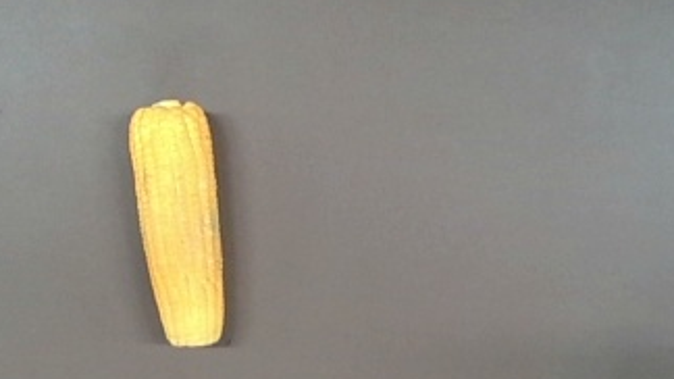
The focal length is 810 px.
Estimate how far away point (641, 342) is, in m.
0.556
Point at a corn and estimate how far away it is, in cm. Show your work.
Position in the image: (171, 130)
Edge pixels: (165, 100), (195, 344)
Apparent size = sqrt((195 - 165)**2 + (344 - 100)**2) = 246 px
Actual size ~ 15.5 cm
Depth = focal length * actual size / apparent size = 810 * 15.5 / 246 = 51.0 cm
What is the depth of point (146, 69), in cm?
52.1
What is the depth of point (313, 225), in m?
0.541
